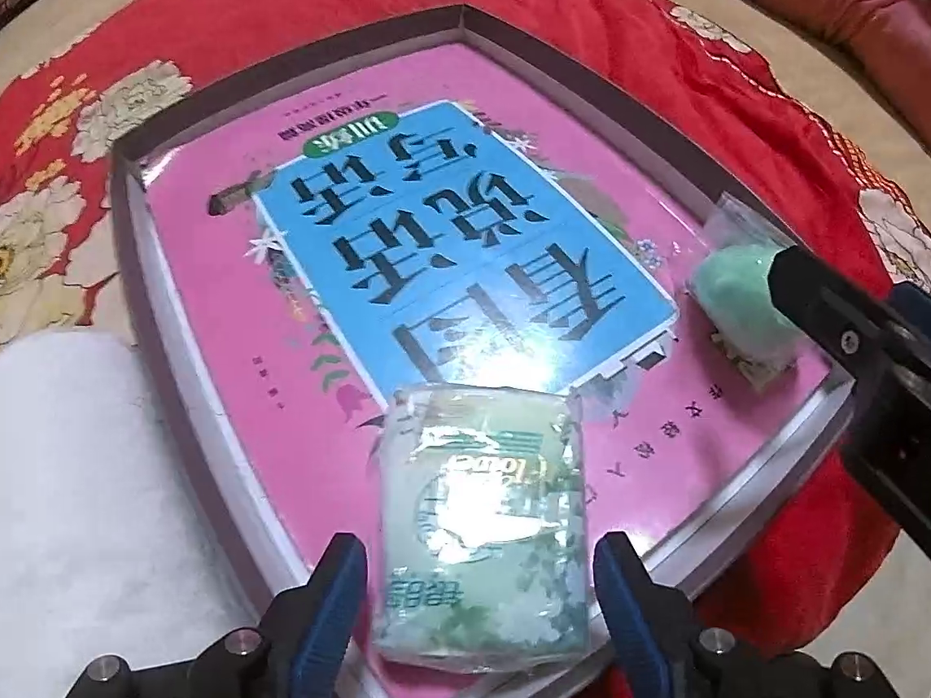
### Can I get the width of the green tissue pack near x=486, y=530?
I'd estimate 2.1 inches.

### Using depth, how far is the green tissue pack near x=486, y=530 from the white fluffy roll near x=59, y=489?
I get 4.2 inches.

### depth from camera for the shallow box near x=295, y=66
Estimated at 8.5 inches.

